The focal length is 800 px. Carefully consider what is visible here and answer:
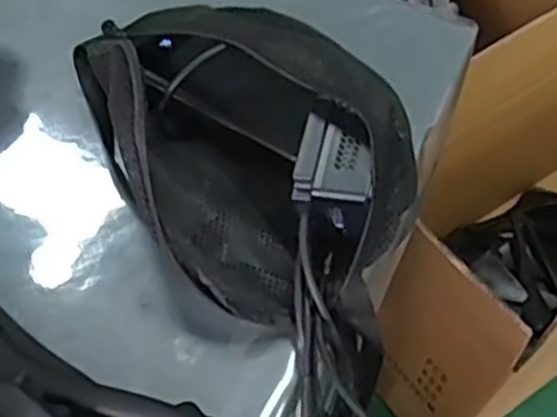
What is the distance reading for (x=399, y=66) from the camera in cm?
69.3

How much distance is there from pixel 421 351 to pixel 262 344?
71.8 cm

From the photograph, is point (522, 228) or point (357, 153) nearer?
point (357, 153)

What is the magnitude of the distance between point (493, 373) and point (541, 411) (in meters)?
0.581

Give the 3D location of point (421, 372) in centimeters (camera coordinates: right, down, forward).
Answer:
(21.7, 25.0, 122.1)

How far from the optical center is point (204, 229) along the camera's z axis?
0.523m

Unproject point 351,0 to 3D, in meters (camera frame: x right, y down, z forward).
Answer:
(0.064, -0.182, 0.703)

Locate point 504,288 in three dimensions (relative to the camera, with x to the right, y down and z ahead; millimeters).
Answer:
(395, 141, 1413)

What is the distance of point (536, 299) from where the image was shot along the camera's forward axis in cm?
146.7

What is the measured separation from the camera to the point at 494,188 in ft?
6.309

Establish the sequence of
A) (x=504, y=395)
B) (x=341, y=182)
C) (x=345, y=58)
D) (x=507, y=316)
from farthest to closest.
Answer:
(x=504, y=395), (x=507, y=316), (x=345, y=58), (x=341, y=182)

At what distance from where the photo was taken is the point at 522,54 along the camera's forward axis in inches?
71.47

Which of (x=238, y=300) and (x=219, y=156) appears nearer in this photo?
(x=238, y=300)

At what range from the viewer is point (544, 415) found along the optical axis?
5.097 feet

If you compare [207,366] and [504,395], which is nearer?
[207,366]

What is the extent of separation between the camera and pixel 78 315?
1.709 feet

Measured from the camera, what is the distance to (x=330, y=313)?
0.509m

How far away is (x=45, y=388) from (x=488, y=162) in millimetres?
1588

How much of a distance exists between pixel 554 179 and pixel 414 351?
84.5 centimetres

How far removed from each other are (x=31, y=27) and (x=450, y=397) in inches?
32.61

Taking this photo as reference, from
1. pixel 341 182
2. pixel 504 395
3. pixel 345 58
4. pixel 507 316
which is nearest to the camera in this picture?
pixel 341 182

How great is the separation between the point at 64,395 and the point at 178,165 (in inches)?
6.85

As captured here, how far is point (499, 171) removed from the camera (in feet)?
6.306
